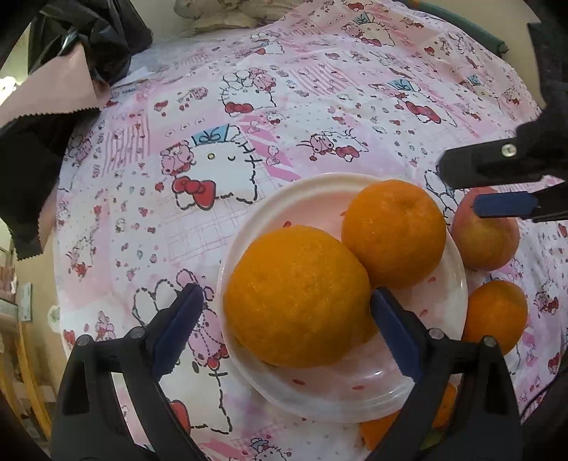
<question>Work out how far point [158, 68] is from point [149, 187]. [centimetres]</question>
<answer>about 51.8 centimeters</answer>
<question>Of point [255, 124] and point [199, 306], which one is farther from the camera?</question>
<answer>point [255, 124]</answer>
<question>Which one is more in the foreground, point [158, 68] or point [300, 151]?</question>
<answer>point [300, 151]</answer>
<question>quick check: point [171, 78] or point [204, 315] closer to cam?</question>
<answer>point [204, 315]</answer>
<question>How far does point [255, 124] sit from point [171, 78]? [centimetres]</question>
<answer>about 28.8 centimeters</answer>
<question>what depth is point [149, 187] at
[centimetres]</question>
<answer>about 20.9 centimeters</answer>
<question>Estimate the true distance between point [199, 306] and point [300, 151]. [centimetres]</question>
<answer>about 18.5 centimeters</answer>
